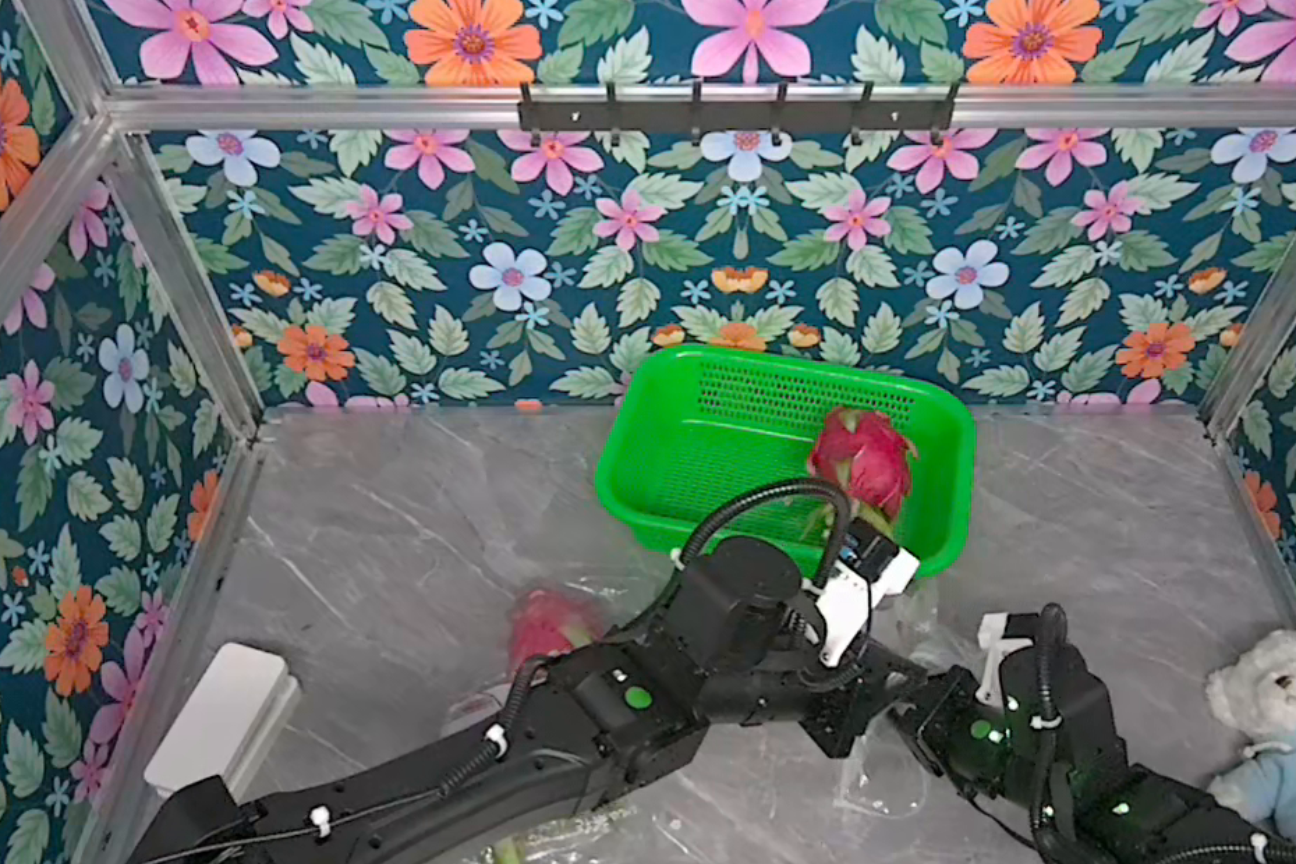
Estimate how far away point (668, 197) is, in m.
1.04
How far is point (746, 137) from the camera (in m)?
0.99
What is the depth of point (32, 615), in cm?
89.2
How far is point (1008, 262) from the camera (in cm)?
110.5
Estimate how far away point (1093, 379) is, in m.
1.22
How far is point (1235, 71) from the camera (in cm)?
93.5
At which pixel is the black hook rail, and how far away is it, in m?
(778, 114), 0.932 m
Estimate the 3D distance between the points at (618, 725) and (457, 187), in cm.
67.0
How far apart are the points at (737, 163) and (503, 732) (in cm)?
68.4
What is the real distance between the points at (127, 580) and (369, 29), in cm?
58.9
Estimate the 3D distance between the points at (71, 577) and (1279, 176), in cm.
122.6
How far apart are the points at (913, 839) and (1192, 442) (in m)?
0.63
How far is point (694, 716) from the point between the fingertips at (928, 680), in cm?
21.1
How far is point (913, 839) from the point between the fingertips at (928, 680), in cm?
24.2
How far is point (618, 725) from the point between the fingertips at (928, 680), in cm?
26.7
